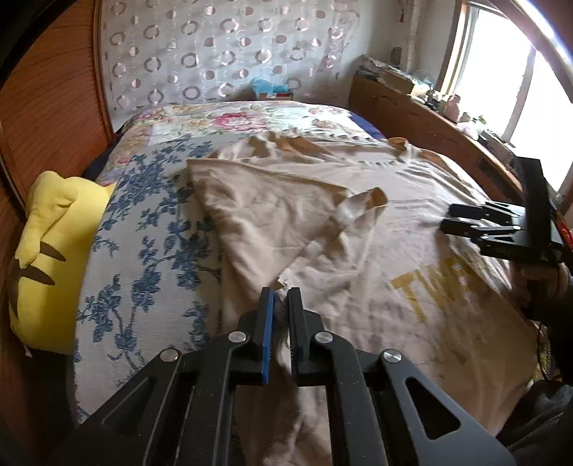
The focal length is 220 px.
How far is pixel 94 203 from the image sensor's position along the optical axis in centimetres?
32.1

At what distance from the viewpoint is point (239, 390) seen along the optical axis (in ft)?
0.323

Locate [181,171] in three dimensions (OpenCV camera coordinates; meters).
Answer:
(-0.111, -0.078, 0.220)

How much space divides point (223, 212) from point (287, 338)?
0.105 metres

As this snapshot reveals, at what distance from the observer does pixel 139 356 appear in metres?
0.103

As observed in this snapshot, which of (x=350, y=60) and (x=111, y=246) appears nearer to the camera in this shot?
(x=111, y=246)

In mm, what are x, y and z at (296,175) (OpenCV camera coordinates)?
(16, -67, 218)

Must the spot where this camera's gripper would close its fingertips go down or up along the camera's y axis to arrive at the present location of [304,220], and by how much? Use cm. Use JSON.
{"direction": "up", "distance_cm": 5.2}

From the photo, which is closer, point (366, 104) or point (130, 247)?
point (130, 247)

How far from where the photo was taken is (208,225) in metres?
0.175

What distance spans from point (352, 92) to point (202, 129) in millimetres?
1708

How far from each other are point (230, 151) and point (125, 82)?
189.9 cm

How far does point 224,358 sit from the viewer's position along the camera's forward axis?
0.214 feet

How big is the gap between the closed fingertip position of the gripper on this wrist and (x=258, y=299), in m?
0.013

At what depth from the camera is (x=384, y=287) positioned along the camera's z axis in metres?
0.155

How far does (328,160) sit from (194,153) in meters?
0.168

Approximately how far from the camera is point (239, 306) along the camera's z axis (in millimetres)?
130

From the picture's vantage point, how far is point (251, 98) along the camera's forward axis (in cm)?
162.9

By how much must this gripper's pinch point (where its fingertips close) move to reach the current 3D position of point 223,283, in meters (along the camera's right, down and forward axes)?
(-0.037, -0.007, 0.010)

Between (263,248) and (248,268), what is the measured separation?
0.84 inches

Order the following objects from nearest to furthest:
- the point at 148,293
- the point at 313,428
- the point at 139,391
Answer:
the point at 139,391
the point at 313,428
the point at 148,293

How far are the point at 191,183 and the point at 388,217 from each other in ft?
0.674

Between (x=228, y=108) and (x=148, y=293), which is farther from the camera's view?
(x=228, y=108)

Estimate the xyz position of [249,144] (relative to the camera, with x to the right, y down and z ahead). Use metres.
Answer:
(-0.039, -0.119, 0.252)

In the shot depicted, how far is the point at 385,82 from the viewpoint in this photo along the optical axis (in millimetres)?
1357

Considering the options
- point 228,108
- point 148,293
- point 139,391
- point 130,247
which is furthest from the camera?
point 228,108

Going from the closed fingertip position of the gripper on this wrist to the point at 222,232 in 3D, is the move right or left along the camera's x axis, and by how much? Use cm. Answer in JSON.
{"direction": "left", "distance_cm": 4.3}
